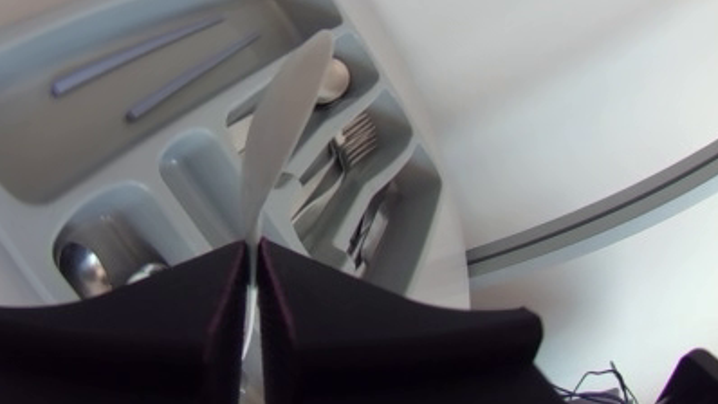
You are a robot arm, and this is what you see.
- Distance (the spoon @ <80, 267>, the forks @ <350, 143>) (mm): 283
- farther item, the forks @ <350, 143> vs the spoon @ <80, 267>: forks
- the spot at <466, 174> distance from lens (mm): 807
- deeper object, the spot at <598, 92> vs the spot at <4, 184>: spot at <598, 92>
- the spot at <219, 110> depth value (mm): 211
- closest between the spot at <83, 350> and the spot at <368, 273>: spot at <83, 350>
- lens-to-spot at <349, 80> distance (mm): 398
